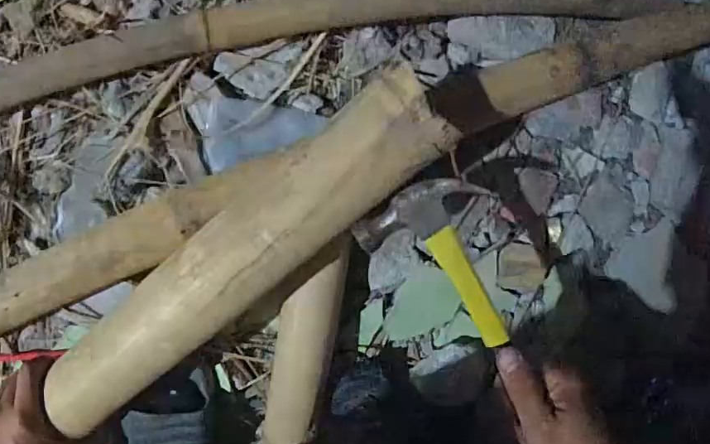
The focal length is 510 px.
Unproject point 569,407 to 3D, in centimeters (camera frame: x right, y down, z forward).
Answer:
(16.2, 12.6, 32.8)

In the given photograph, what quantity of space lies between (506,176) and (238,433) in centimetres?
38.6

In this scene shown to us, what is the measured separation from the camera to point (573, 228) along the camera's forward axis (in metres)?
0.55

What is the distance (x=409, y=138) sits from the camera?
12.99 inches

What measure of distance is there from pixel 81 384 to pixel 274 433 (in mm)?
200

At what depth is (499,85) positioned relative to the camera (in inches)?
16.70

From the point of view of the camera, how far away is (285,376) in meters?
0.46

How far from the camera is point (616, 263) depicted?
22.61 inches

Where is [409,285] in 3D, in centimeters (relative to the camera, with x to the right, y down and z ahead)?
(6.0, 6.6, 54.4)

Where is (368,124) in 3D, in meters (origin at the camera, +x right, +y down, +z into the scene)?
(0.010, -0.063, 0.331)

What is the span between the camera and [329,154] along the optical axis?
33.3cm

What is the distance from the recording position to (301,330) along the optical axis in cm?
44.7

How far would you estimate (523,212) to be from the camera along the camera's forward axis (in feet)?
1.75

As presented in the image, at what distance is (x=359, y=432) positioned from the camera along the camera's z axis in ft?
1.68
